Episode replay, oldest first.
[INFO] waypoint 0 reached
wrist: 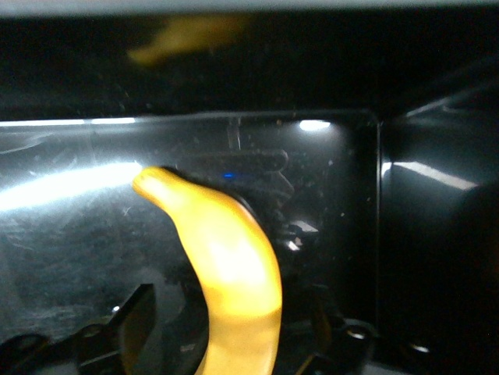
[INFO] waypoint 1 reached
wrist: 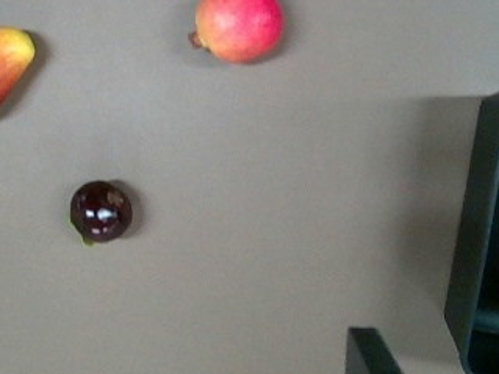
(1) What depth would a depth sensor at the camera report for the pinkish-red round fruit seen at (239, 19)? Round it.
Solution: In camera coordinates, the pinkish-red round fruit seen at (239, 19) has a depth of 52 centimeters.
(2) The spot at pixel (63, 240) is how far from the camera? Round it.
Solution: The range from the camera to the spot at pixel (63, 240) is 63 centimeters.
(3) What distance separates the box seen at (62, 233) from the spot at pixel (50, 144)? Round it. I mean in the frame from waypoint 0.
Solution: distance from the box seen at (62, 233) to the spot at pixel (50, 144) is roughly 5 centimeters
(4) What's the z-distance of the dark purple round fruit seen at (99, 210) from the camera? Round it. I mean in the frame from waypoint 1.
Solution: The dark purple round fruit seen at (99, 210) is at a depth of 57 centimeters.
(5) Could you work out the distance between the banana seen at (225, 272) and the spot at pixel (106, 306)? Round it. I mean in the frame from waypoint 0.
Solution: The distance from the banana seen at (225, 272) to the spot at pixel (106, 306) is 9 centimeters.
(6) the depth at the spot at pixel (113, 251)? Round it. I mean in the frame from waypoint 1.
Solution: From where the picture was taken, the spot at pixel (113, 251) is about 63 centimeters away.
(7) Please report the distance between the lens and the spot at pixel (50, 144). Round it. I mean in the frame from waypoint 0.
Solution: The spot at pixel (50, 144) is at a depth of 16 centimeters.
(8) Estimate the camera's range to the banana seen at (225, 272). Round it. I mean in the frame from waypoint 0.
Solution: The distance from the camera to the banana seen at (225, 272) is 13 centimeters.
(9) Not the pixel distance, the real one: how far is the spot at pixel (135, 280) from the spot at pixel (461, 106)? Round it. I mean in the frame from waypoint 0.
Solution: A string stretched from the spot at pixel (135, 280) to the spot at pixel (461, 106) would measure 18 centimeters.
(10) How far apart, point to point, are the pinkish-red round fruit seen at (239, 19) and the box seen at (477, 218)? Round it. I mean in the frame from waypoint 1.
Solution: A straight line from the pinkish-red round fruit seen at (239, 19) to the box seen at (477, 218) would be 26 centimeters long.
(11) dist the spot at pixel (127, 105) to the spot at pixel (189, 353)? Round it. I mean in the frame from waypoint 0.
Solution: A string stretched from the spot at pixel (127, 105) to the spot at pixel (189, 353) would measure 14 centimeters.
